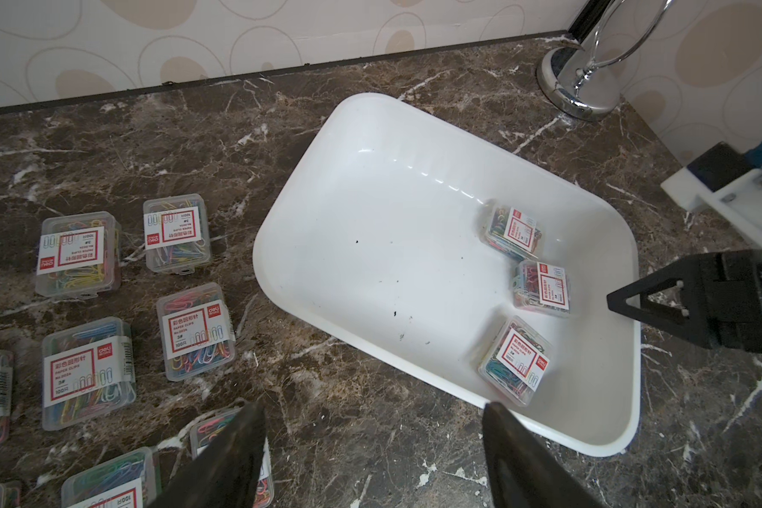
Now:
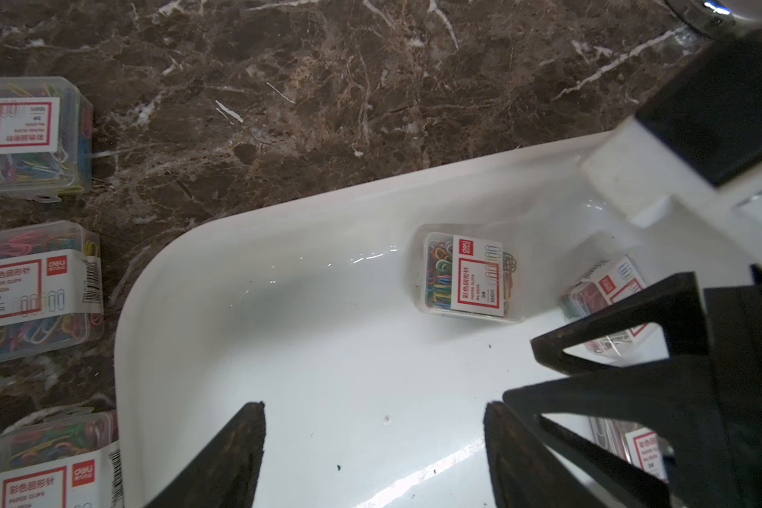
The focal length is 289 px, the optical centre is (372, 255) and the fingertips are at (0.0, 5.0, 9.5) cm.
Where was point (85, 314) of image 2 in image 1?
[232, 340]
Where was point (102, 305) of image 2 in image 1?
[234, 336]
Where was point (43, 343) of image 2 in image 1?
[210, 362]
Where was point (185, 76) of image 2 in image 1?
[262, 181]
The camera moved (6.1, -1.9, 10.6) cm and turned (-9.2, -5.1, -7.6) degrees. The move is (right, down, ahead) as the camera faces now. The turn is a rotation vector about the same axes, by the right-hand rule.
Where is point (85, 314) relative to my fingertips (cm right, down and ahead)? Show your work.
In image 1: (232, 340)
Lens distortion: small
Corrected for the turn = (232, 340) rotated by (9.2, 5.1, 7.6) degrees = (260, 273)
Disparity in x = 260 − 85 = 175 px
Pixels from centre = 260 − 372 = -112 px
Depth = (focal length × move right − pixels from centre × move ahead) ÷ disparity = (289 × 6.1 − (-112) × 10.6) ÷ 175 = (1762.9 − (-1187.2)) ÷ 175 = 2950.1 ÷ 175 = 16.9 cm
Right of the camera ≈ -16.8 cm
Down from the camera ≈ 3.2 cm
Offset = (right, down, depth) − fingertips = (-16.8, 3.2, 16.9) − (0.0, 5.0, 9.5) = (-16.8, -1.8, 7.4) cm
Between the fingers? no
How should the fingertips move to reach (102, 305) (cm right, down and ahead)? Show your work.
In image 1: (234, 336)
Lens distortion: small
Corrected for the turn = (234, 336) rotated by (9.2, 5.1, 7.6) degrees = (262, 270)
Disparity in x = 262 − 102 = 160 px
Pixels from centre = 262 − 372 = -110 px
Depth = (focal length × move right − pixels from centre × move ahead) ÷ disparity = (289 × 6.1 − (-110) × 10.6) ÷ 160 = (1762.9 − (-1166)) ÷ 160 = 2928.9 ÷ 160 = 18.3 cm
Right of the camera ≈ -17.2 cm
Down from the camera ≈ 2.9 cm
Offset = (right, down, depth) − fingertips = (-17.2, 2.9, 18.3) − (0.0, 5.0, 9.5) = (-17.2, -2.1, 8.8) cm
Between the fingers? no
